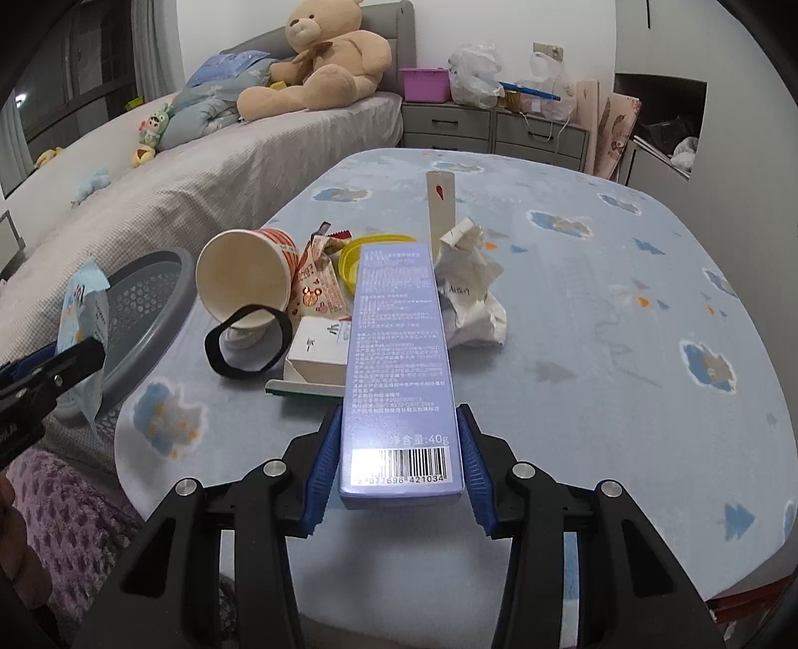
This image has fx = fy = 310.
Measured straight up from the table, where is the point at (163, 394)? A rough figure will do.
about 0.00 metres
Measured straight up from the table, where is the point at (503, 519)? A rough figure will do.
about 0.09 metres
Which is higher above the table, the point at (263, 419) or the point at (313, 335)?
the point at (313, 335)
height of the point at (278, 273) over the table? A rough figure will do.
about 0.05 metres
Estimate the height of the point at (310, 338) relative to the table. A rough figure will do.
about 0.03 metres
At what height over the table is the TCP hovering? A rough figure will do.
about 0.04 metres
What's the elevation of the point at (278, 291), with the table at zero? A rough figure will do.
about 0.04 metres
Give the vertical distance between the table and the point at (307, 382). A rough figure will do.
about 0.02 metres
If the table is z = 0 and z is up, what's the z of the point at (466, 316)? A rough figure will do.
about 0.04 metres
